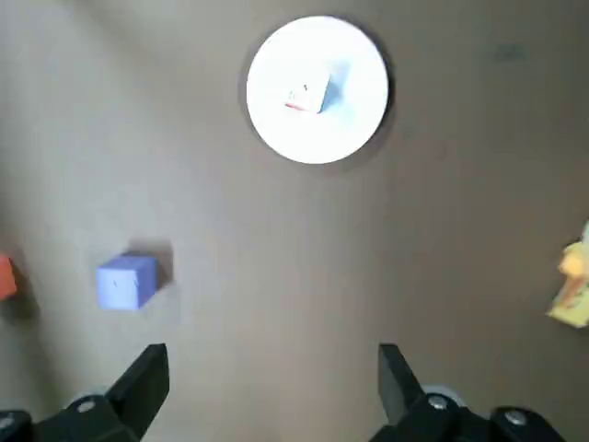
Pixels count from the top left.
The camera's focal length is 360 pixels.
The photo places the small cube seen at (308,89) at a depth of 437 millimetres.
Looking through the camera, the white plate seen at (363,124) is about 476 millimetres away.
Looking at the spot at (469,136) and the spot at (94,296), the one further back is the spot at (94,296).
